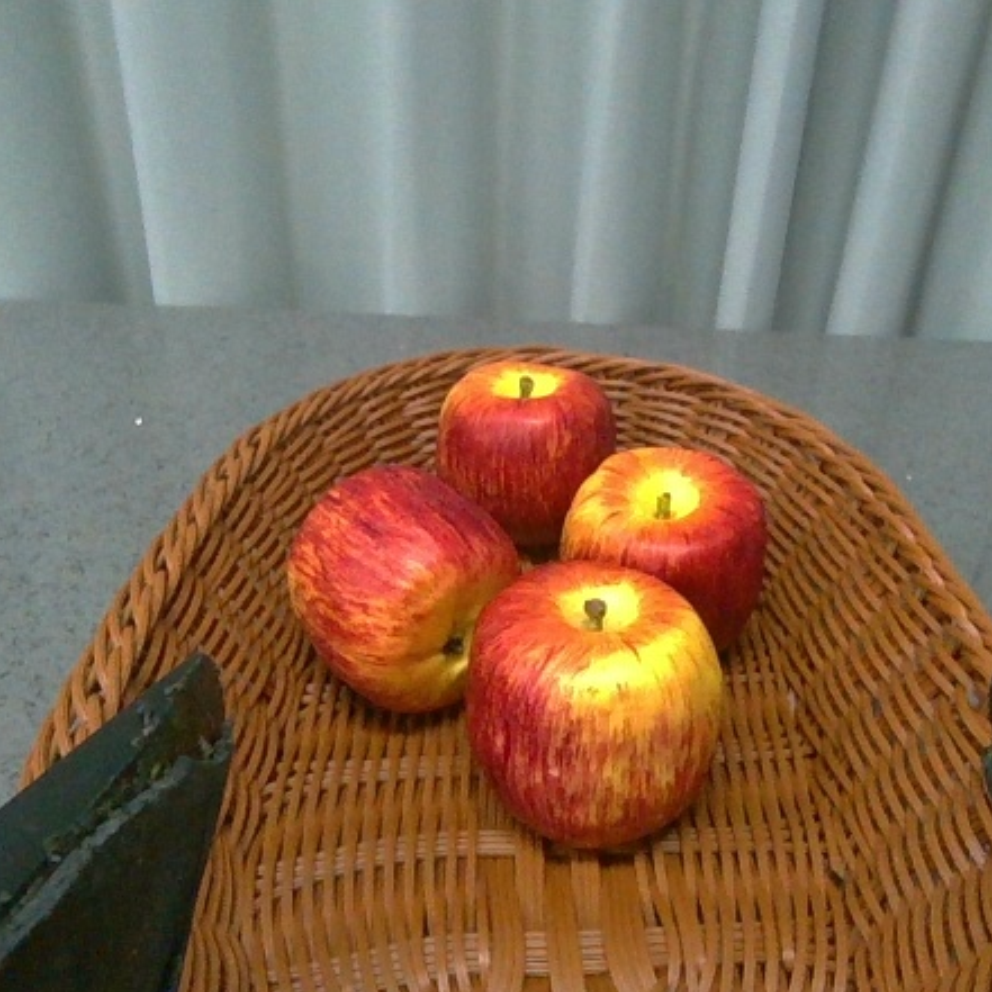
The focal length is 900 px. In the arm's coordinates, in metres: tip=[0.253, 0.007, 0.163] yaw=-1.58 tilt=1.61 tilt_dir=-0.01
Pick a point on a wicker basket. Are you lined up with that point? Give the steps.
Wicker basket: at (356, 896)
Spot straight below the gripper: below the picture
Offset right in the picture ≈ -0.044 m
Offset up in the picture ≈ 0.079 m
Picture right, in the arm's axes = (cos(yaw), sin(yaw)) = (cos(-1.58), sin(-1.58)) = (-0.009, -1.000)
Picture up, in the arm's axes = (-sin(yaw), cos(yaw)) = (1.000, -0.009)
Move = offset right × picture right + offset up × picture up = -0.044 × (-0.009, -1.000) + 0.079 × (1.000, -0.009) = (0.079, 0.043) m
Target = tip + move = (0.253, 0.007) + (0.079, 0.043) = (0.332, 0.050) m
Length of the move = √(0.079² + 0.043²) = 0.090 m
Lined up (within 0.02 m)? 0.090 ≥ 0.02, so no
